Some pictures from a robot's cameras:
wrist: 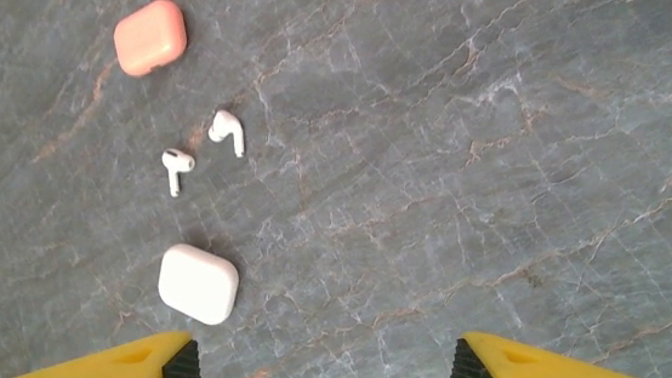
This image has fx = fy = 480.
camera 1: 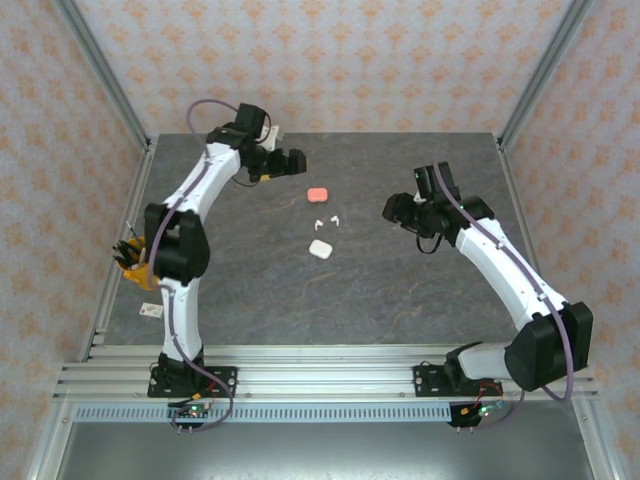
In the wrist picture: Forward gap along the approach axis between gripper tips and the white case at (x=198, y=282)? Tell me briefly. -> Approximately 18.2 cm.
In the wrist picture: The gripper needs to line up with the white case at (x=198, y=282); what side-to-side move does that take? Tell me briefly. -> 8.3 cm left or so.
